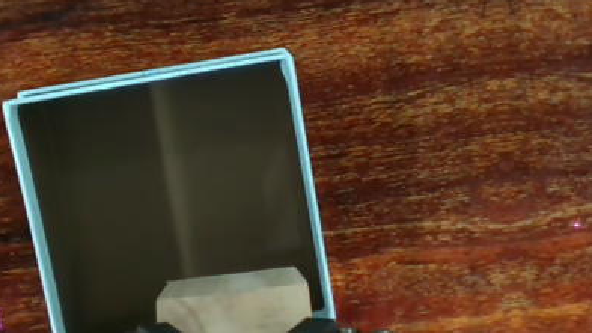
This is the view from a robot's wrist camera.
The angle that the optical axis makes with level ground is 80°.
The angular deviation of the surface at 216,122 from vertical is 89°.
